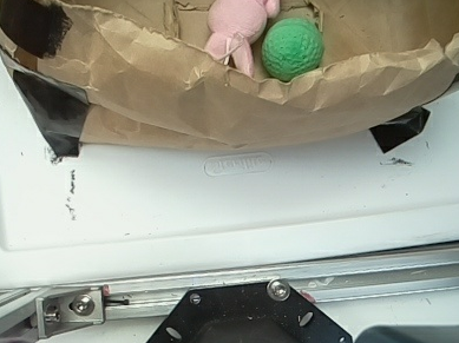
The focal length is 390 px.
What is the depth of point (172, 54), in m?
0.149
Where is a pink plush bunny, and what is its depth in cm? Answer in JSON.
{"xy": [246, 1], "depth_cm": 24.1}
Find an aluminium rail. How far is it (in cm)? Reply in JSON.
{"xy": [302, 287], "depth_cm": 28.7}
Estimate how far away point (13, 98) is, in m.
0.293
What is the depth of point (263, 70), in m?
0.274
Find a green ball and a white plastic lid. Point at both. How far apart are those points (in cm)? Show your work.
Green ball: pixel (292, 50), depth ≈ 24.5 cm
White plastic lid: pixel (243, 210), depth ≈ 28.5 cm
Offset in the image plane ≈ 10.4 cm
Depth offset = 28.5 − 24.5 = 4.0 cm
Total distance = √(offset in the image plane² + depth offset²) = √(10.4² + 4.0²) = 11.1 cm
